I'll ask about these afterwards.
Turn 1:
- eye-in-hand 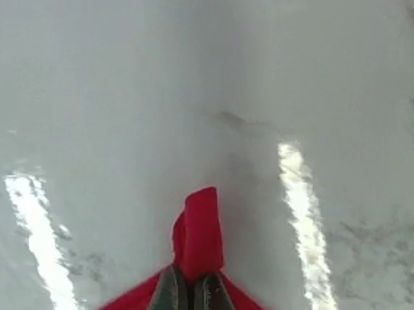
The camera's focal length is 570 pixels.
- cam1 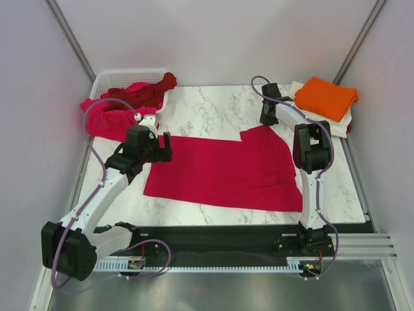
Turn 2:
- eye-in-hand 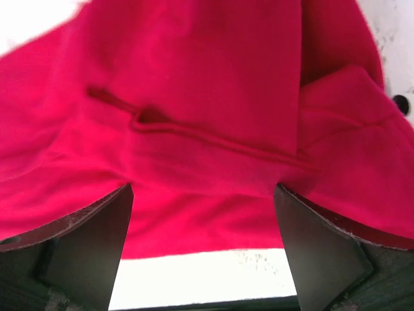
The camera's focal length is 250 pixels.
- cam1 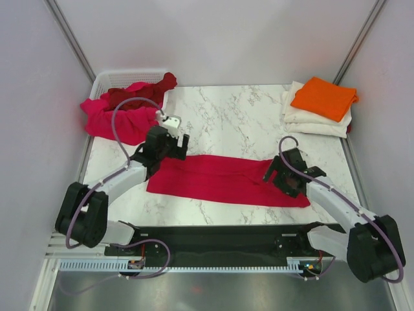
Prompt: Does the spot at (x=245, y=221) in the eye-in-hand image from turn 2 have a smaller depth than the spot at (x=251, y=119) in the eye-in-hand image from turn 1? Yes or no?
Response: no

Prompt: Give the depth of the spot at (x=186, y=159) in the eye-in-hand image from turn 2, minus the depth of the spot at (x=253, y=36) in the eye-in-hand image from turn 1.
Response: 2.1cm

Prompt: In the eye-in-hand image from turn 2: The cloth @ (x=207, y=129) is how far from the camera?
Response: approx. 15.4cm

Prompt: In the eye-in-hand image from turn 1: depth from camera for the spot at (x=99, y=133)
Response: approx. 14.4cm

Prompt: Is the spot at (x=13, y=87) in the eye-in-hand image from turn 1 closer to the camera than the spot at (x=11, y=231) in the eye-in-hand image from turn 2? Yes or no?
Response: yes

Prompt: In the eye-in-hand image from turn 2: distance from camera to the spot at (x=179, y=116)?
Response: approx. 15.6cm

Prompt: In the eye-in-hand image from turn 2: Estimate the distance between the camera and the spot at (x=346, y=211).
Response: approx. 14.9cm

